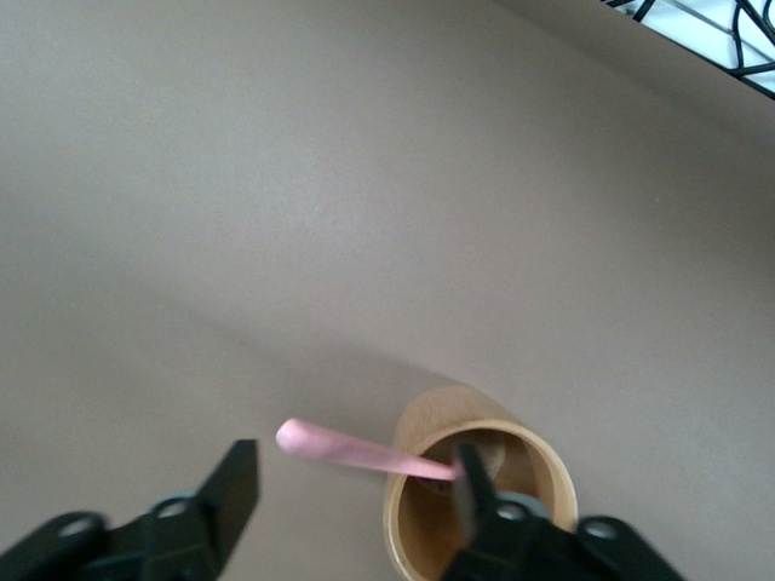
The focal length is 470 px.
1. distance gripper fingertips→the brown cup at (425, 530) in cm? Tell me briefly.
Roughly 10 cm.
2. How far from the tips of my gripper is the pink chopstick at (365, 452) in cm? Tell me briefly.
My estimate: 1 cm.
